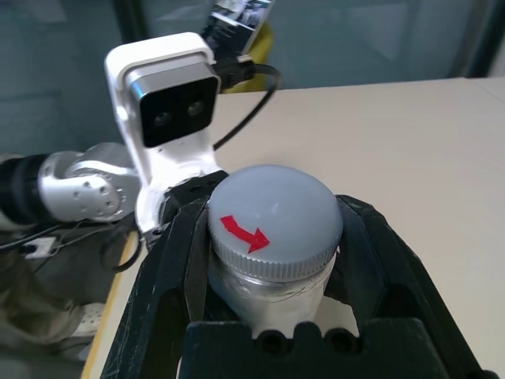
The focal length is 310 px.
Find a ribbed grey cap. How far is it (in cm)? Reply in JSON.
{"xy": [274, 221], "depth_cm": 11.0}
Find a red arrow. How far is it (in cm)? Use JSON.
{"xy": [242, 230], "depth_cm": 10.7}
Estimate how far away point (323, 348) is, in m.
0.059
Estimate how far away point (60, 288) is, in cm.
100.6
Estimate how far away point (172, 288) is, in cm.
7.7
